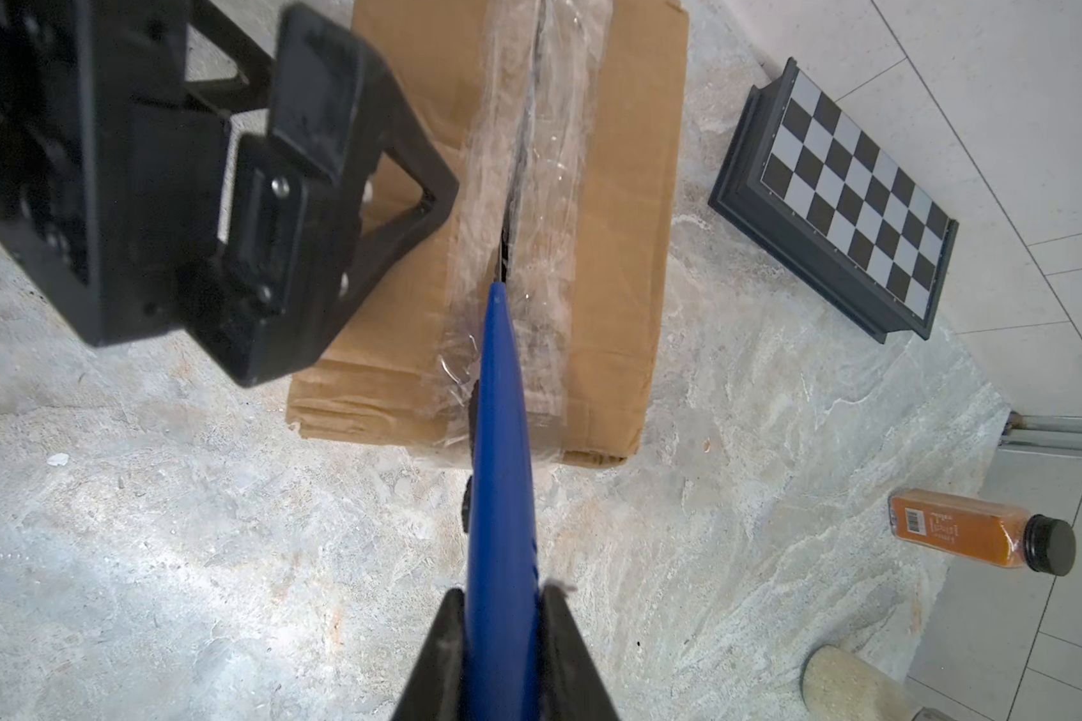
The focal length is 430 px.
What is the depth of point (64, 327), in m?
0.24
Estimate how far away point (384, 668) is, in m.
0.28
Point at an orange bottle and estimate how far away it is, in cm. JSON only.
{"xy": [1004, 536], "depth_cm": 36.0}
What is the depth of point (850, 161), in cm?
38.7
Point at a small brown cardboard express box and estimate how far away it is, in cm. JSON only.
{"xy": [446, 14], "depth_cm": 15.0}
